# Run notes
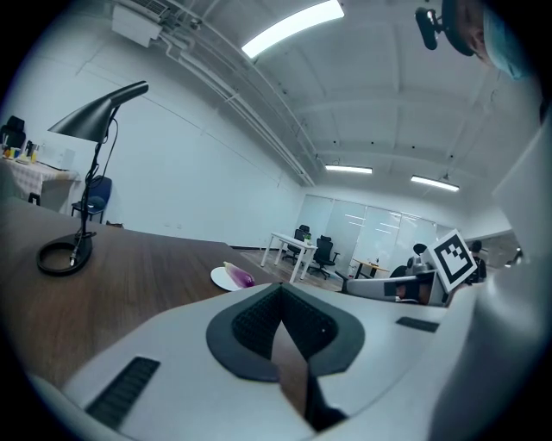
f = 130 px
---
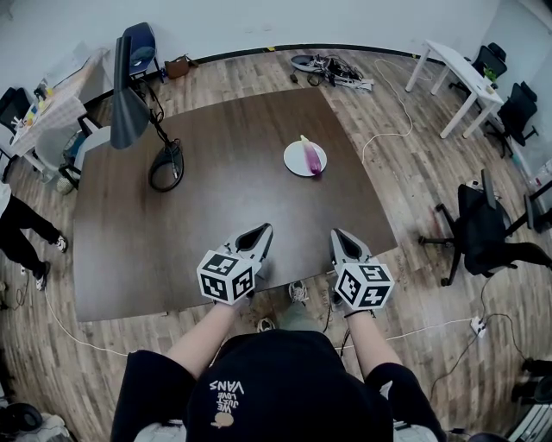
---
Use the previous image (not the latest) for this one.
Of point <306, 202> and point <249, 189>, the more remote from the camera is point <306, 202>.
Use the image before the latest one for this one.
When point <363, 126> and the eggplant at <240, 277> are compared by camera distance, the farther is point <363, 126>.
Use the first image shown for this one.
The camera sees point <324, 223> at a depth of 13.8 feet.
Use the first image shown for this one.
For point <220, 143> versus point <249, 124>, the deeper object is point <249, 124>.
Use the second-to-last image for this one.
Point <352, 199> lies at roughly 12.9 feet from the camera.
